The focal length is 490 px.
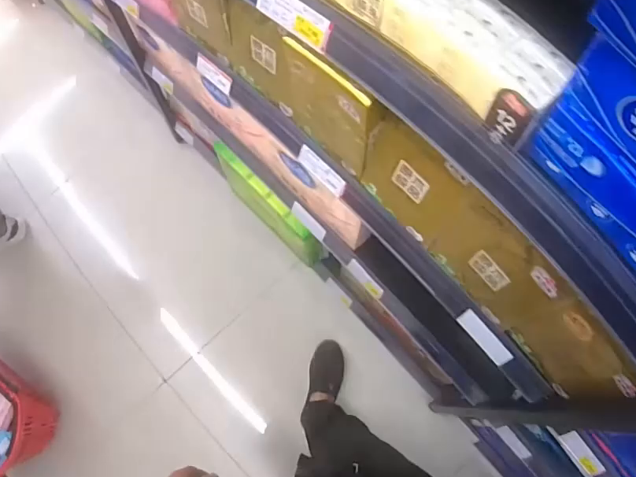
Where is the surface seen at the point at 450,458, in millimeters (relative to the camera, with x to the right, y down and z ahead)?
(435, 685, 1395)

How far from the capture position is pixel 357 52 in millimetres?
436

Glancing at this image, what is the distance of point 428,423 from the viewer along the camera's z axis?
1364mm

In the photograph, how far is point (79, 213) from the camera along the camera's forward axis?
294.0cm

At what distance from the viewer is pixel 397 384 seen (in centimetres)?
133.7

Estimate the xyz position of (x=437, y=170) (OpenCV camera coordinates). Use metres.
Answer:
(0.138, -0.080, 0.550)

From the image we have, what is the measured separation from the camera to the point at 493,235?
524 mm

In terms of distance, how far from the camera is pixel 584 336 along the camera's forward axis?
1.530 feet

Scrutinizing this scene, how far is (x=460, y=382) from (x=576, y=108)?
2.635ft

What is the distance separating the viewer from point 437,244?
2.091ft

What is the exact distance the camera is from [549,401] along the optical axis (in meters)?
0.634

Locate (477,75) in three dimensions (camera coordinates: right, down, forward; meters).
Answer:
(0.122, -0.126, 0.344)

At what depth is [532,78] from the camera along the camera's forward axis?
1.078 feet

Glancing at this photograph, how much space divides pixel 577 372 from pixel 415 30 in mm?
438
